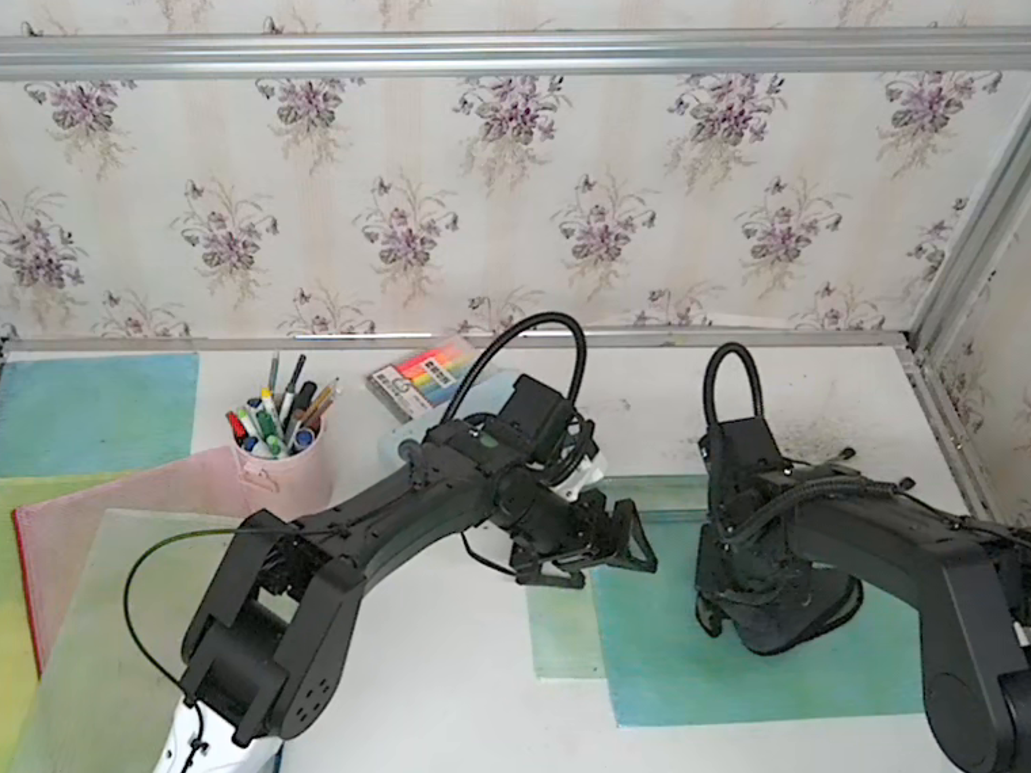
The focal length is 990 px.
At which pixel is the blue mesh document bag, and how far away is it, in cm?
(46, 418), 116.0 cm
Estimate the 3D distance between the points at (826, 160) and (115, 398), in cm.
86.0
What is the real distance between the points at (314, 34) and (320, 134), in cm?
11.4
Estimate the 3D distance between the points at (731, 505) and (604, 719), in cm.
26.2
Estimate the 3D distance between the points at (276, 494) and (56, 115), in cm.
46.2
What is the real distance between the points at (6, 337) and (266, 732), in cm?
82.0
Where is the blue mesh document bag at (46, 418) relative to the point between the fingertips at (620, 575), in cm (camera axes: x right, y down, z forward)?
-63.7, -15.9, 18.1
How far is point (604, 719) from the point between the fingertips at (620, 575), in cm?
14.0
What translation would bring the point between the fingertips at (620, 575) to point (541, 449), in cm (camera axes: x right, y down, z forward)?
-8.9, -12.6, -9.8
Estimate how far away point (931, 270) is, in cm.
121.6
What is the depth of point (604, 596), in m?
1.010
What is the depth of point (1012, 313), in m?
1.127
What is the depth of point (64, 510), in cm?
106.2
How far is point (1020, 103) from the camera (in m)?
1.028
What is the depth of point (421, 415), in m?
1.144
